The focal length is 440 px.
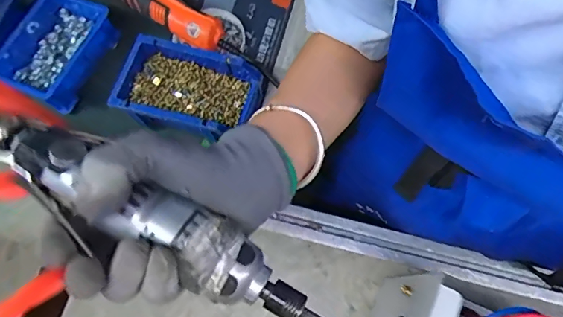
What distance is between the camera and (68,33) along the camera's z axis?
64.0cm

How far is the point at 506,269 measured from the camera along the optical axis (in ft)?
1.79

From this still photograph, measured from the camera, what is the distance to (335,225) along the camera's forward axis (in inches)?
22.72

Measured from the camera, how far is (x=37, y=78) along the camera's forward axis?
619 millimetres

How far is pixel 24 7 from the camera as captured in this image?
612 mm

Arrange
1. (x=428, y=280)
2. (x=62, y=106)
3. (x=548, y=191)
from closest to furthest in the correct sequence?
(x=548, y=191) < (x=428, y=280) < (x=62, y=106)

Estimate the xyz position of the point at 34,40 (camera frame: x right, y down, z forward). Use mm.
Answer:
(-334, -162, 631)

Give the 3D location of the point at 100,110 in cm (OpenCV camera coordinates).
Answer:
(-24.9, -6.8, 63.7)

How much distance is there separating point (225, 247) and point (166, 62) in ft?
1.27

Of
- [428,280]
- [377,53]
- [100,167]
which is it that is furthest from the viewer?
[428,280]

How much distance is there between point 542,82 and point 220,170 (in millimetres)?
195

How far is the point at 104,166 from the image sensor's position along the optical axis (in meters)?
0.24

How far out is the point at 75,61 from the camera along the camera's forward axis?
591mm

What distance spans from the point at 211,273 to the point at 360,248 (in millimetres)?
358

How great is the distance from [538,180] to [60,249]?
31.2 centimetres

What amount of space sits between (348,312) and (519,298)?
8.49 inches

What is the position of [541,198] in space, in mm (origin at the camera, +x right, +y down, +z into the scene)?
(202, 31, 328)

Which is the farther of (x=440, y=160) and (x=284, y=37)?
(x=284, y=37)

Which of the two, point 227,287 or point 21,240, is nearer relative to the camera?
point 227,287

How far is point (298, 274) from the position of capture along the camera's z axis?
0.55 m

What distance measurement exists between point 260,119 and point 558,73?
0.19 meters

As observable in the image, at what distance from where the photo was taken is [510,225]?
1.314ft

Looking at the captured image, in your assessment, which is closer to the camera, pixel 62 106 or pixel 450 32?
pixel 450 32
